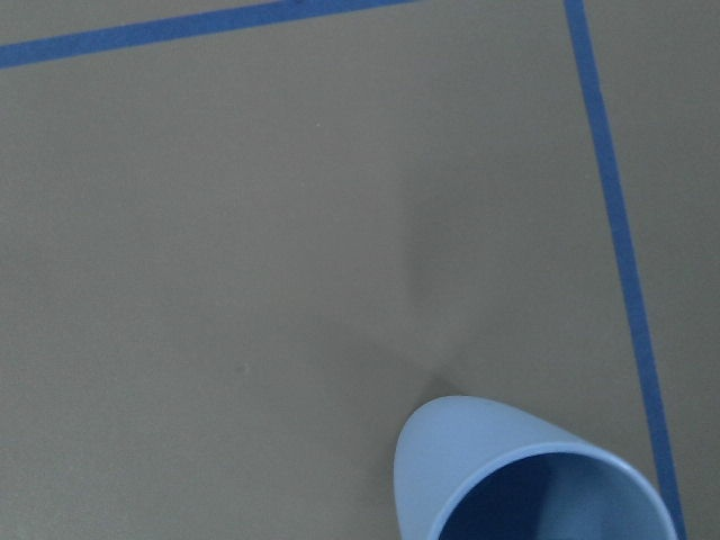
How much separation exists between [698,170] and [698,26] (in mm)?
73

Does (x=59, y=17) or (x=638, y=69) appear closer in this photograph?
(x=59, y=17)

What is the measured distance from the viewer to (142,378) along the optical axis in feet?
0.79

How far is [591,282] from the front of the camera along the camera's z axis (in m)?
0.26

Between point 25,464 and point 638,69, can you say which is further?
point 638,69

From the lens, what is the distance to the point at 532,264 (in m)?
0.26

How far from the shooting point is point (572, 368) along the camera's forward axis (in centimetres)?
26.2

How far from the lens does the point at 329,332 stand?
0.817ft

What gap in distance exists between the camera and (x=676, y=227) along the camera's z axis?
0.871 ft

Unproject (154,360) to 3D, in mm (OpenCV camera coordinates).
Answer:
(-95, 40, 241)

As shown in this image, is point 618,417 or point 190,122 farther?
point 618,417

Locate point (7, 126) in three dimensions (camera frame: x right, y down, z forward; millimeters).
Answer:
(-157, -65, 232)

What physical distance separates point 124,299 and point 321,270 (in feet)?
0.30

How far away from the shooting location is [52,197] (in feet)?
0.77

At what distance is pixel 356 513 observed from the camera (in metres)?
0.25

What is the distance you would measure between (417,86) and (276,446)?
0.18 meters

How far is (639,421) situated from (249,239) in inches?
8.49

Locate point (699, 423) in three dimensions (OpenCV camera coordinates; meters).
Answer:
(0.175, 0.078, 0.269)

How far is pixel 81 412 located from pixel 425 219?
18.3 centimetres

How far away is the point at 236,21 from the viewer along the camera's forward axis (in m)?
0.24

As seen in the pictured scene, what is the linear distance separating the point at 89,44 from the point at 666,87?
27.8 centimetres
